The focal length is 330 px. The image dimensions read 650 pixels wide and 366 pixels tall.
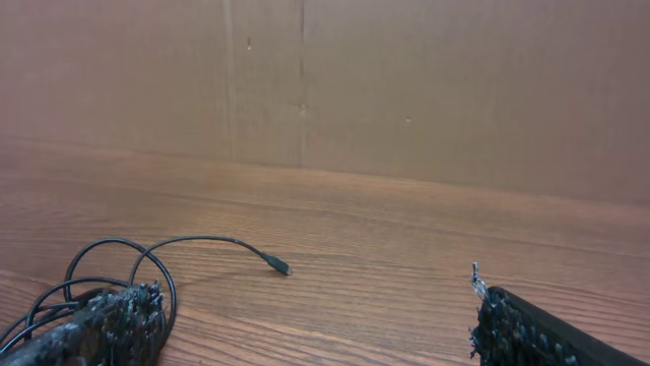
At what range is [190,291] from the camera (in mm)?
348

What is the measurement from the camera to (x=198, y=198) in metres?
0.533

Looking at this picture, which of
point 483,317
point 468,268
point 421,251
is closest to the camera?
point 483,317

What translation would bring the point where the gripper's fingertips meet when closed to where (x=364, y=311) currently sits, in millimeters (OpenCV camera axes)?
(42, 95, 234)

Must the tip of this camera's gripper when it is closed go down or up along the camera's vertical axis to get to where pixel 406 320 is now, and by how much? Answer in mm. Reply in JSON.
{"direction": "down", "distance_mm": 101}

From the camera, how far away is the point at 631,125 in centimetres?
51.2

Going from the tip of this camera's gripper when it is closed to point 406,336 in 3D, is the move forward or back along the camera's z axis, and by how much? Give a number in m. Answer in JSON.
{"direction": "forward", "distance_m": 0.209}

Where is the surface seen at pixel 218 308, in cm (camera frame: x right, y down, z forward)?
(-10.3, 12.7, 32.7)

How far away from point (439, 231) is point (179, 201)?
15.62 inches

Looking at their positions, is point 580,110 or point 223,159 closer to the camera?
point 580,110

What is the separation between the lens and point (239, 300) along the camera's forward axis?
13.30 inches

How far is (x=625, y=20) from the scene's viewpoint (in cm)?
46.7

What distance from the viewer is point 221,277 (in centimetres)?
36.8

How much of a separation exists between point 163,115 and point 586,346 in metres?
0.739

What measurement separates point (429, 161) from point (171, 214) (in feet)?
1.449

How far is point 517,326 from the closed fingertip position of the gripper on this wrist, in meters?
0.050

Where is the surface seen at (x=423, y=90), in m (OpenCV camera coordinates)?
(0.171, -0.153, 0.558)

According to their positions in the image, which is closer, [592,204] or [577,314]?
[577,314]

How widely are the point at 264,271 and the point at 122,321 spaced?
1.016 feet

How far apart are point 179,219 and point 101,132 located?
1.348 ft

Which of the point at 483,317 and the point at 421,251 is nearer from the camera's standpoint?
the point at 483,317

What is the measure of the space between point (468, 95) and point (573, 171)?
0.223 m

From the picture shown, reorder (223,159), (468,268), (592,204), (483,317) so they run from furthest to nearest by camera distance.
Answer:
(223,159)
(592,204)
(468,268)
(483,317)

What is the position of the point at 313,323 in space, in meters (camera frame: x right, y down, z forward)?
(-0.008, 0.136, 0.313)

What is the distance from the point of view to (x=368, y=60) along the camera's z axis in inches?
21.97

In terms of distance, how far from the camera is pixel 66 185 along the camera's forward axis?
22.19 inches

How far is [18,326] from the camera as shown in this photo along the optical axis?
30.2cm
